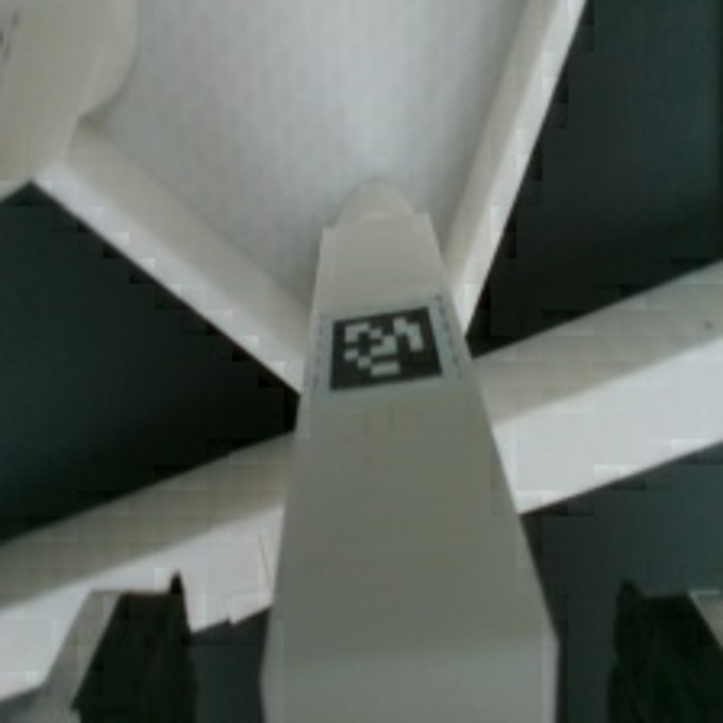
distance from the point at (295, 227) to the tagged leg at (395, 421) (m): 0.103
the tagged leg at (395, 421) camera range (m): 0.080
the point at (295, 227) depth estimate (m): 0.175
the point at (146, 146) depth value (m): 0.168
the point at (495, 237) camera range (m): 0.154
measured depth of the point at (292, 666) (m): 0.055
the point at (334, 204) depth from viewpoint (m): 0.173
